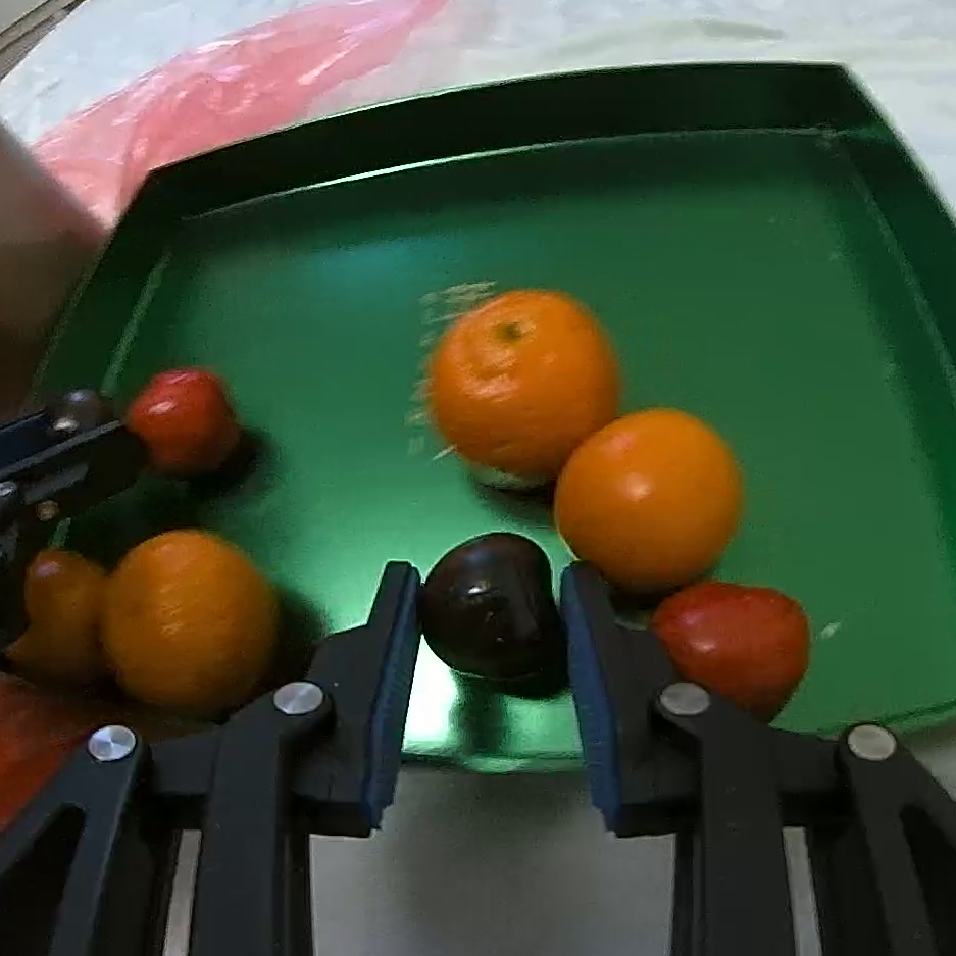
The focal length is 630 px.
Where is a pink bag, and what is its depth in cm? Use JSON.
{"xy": [249, 84], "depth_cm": 25.2}
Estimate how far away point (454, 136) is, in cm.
23.1
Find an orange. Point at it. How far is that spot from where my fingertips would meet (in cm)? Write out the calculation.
Where the fingertips would meet: at (495, 589), depth ≈ 12.9 cm
Orange: at (646, 503), depth ≈ 11.1 cm
Forward = object depth - fingertip depth = 11.1 - 12.9 = -1.8 cm
Right of the fingertips ≈ 2.7 cm
Down from the fingertips ≈ -2.1 cm
Straight-line distance = √(forward² + right² + down²) = √((-1.8)² + 2.7² + (-2.1)²) = 3.9 cm
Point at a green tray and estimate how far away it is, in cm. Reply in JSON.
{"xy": [775, 272], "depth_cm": 17.7}
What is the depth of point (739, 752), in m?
0.06
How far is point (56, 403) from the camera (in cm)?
15.5
